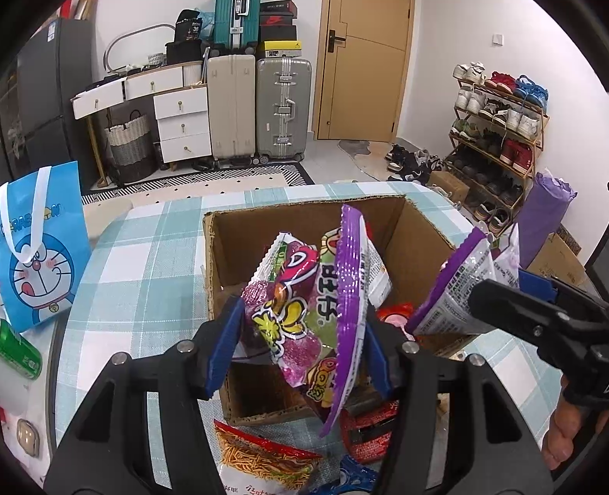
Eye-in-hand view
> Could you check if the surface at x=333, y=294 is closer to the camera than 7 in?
Yes.
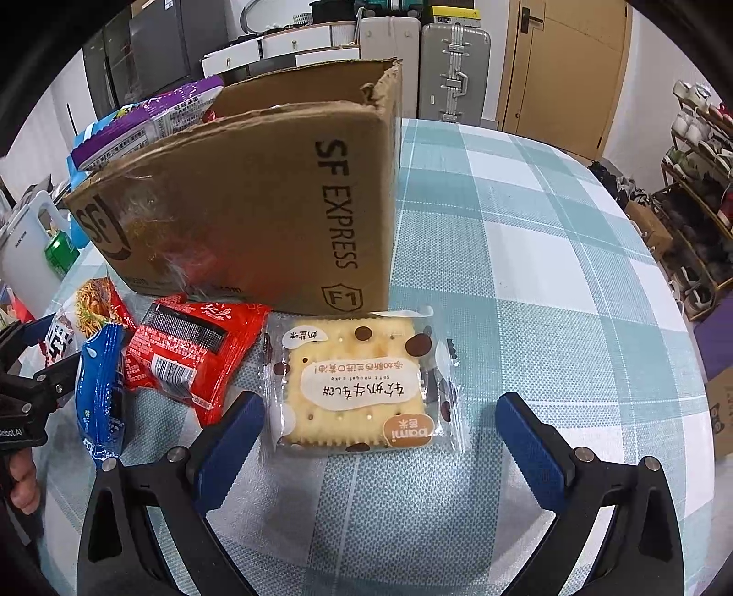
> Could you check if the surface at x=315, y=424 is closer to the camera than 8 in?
Yes.
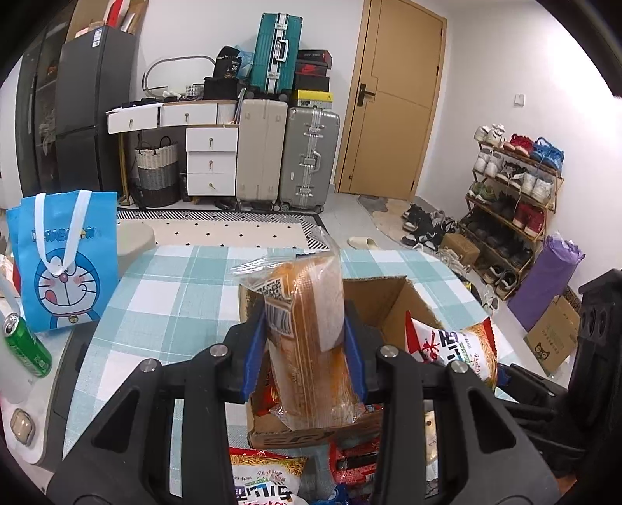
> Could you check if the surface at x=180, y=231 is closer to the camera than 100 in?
Yes.
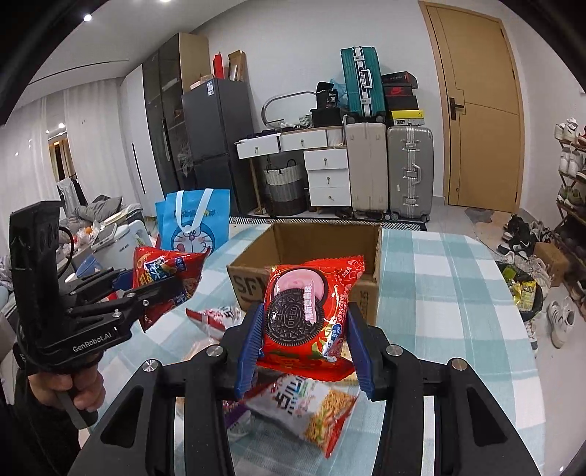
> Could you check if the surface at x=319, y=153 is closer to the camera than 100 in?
Yes.
